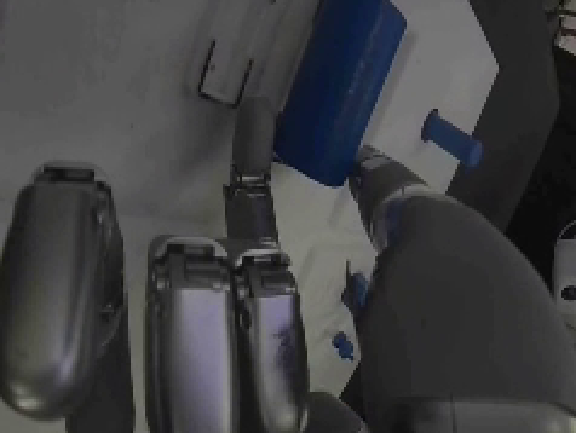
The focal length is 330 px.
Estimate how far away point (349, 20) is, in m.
0.114
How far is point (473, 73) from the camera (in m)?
0.252
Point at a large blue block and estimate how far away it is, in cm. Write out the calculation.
Pixel: (340, 78)
Edges: (297, 67), (379, 97)
Apparent size = sqrt((379 - 297)**2 + (97 - 67)**2) = 87 px
Actual size ~ 3.4 cm
Depth = focal length * actual size / apparent size = 330 * 3.4 / 87 = 12.9 cm
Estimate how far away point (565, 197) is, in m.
0.925
